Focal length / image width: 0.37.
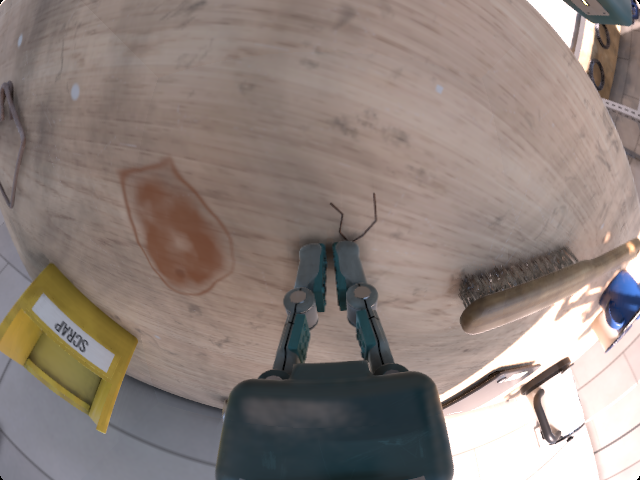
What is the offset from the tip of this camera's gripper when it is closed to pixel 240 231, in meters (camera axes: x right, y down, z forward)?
(-0.047, -0.018, 0.003)

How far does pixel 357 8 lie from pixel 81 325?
331mm

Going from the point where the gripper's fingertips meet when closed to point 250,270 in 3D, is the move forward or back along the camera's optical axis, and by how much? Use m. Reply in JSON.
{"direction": "forward", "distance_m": 0.019}

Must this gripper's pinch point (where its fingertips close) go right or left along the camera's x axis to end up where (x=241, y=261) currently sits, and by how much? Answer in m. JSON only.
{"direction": "left", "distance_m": 0.051}

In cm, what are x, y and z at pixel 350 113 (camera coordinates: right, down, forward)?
(1.3, -5.2, 8.9)

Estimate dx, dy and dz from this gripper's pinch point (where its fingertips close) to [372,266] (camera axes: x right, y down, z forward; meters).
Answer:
(0.025, 0.002, 0.017)

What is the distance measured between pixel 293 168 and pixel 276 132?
0.059 feet

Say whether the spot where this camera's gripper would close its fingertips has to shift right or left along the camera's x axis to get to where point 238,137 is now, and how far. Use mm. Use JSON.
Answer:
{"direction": "left", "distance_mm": 41}

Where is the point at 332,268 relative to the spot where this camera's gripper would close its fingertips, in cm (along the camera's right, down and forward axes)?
(0.2, 0.3, 1.8)

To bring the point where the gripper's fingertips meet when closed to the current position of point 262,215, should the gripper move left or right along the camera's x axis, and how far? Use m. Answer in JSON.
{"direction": "left", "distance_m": 0.034}

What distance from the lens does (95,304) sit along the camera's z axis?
17.8 cm

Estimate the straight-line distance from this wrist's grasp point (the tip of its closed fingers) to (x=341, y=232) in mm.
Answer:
19

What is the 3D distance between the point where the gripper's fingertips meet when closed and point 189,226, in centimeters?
8.1

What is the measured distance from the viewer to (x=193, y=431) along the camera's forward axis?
0.993 feet

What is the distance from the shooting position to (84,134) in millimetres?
82

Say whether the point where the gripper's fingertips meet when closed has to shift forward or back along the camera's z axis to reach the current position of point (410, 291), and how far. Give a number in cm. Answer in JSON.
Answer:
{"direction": "forward", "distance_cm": 3.0}

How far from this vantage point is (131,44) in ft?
0.198

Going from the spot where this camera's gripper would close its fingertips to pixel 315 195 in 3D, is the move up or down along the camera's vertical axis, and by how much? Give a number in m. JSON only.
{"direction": "up", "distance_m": 0.035}

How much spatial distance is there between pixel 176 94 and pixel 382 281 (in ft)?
0.496

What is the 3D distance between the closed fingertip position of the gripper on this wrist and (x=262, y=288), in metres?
0.053
